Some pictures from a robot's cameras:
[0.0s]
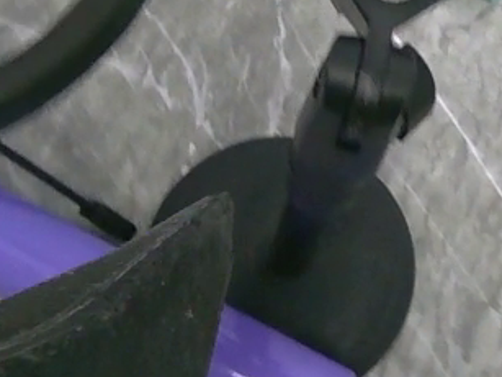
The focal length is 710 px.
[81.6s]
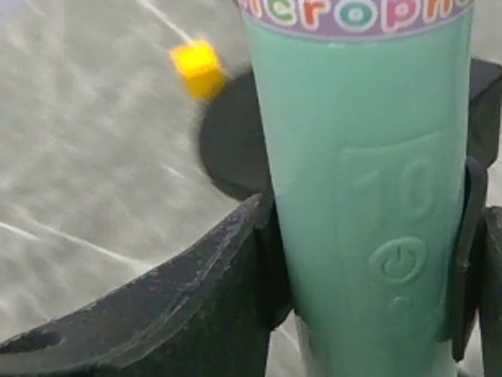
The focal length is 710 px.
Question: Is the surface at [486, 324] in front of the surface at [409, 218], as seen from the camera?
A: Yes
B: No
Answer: B: No

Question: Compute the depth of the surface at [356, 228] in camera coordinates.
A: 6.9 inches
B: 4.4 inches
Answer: B: 4.4 inches

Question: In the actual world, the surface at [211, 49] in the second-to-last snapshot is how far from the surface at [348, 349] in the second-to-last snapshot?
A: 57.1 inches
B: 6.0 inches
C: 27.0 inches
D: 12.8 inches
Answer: B: 6.0 inches

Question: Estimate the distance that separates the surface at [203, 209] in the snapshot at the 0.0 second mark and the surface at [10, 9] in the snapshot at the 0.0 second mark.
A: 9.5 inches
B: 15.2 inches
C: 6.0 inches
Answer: A: 9.5 inches

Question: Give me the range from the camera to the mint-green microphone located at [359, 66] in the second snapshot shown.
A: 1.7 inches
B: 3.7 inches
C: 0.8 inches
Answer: B: 3.7 inches

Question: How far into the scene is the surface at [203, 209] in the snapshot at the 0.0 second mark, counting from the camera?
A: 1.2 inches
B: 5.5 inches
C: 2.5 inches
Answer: B: 5.5 inches

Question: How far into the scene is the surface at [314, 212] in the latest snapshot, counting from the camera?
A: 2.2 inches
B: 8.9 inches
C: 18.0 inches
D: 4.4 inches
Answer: D: 4.4 inches

